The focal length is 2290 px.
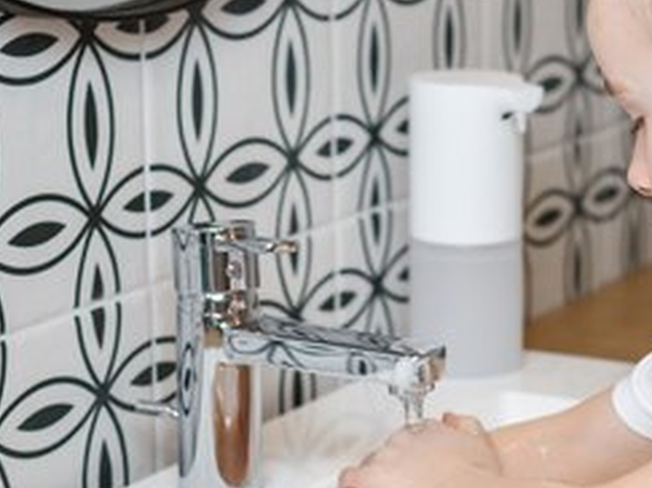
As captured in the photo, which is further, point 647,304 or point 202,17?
point 647,304

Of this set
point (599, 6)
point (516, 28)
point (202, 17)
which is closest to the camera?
point (599, 6)

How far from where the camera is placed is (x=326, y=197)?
1617 millimetres

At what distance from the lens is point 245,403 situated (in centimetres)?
139

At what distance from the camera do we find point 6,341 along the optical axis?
4.39ft

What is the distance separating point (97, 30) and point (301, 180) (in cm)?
26

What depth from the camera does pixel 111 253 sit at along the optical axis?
4.63 ft

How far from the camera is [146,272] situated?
145 centimetres

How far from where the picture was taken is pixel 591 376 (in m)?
1.65

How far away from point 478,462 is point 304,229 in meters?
0.35

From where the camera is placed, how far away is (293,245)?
135cm

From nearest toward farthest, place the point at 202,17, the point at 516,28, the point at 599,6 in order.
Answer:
1. the point at 599,6
2. the point at 202,17
3. the point at 516,28

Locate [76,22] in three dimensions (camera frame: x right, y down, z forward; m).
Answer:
(-0.14, -0.13, 1.35)

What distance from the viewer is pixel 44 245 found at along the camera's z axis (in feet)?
4.44

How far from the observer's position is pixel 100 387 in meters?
1.42

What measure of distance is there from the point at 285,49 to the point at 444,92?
0.38 feet

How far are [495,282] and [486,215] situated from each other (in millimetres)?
52

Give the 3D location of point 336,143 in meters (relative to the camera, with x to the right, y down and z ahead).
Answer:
(0.01, -0.07, 1.62)

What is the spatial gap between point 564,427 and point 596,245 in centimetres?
57

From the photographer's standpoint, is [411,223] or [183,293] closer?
[183,293]

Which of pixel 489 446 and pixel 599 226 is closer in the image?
pixel 489 446

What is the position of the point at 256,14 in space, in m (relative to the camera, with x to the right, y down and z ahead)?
(-0.05, -0.15, 1.51)
